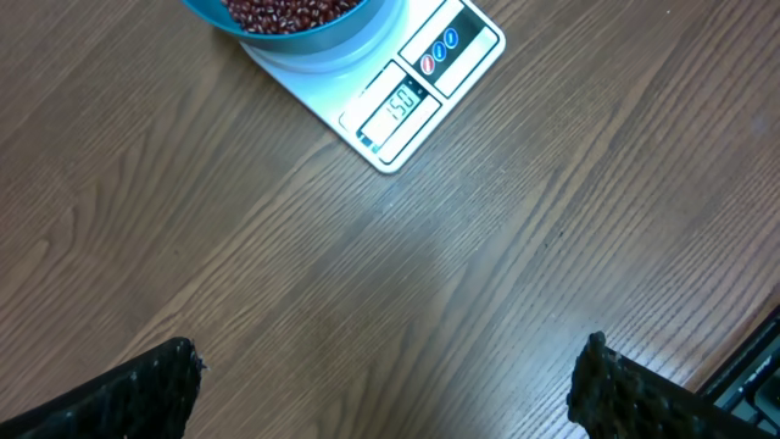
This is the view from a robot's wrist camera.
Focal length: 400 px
fingers to the blue bowl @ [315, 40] forward along the approach axis = 22 cm
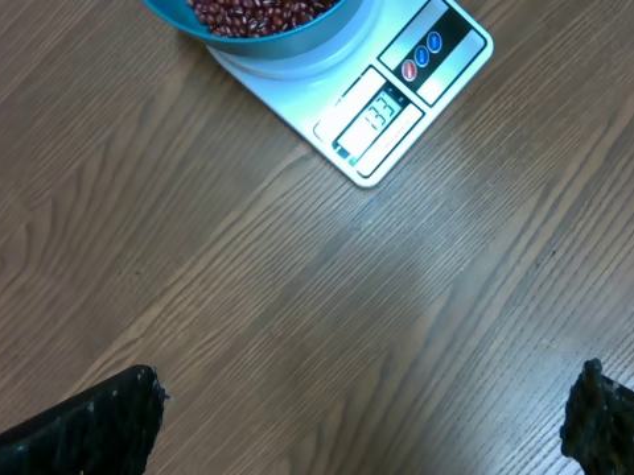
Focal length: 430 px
fingers to the white scale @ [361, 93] forward along the approach axis = 26 cm
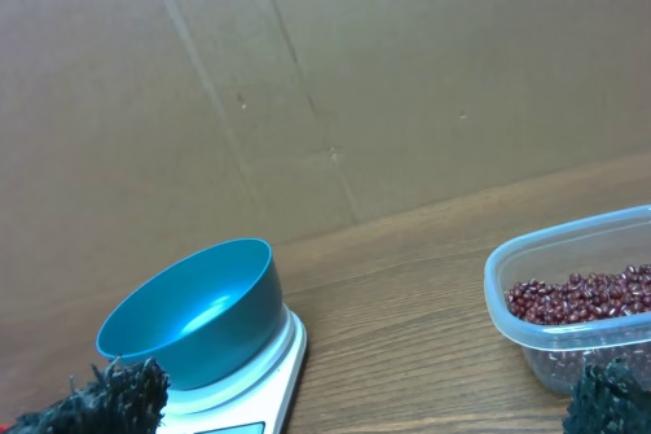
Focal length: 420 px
fingers to the blue bowl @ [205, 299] forward along the approach axis = 32 cm
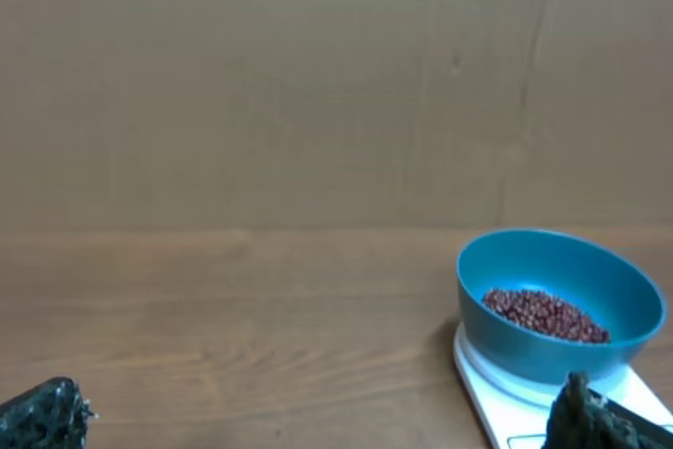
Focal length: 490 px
fingers to the white scale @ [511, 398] forward along the approach axis = 24 cm
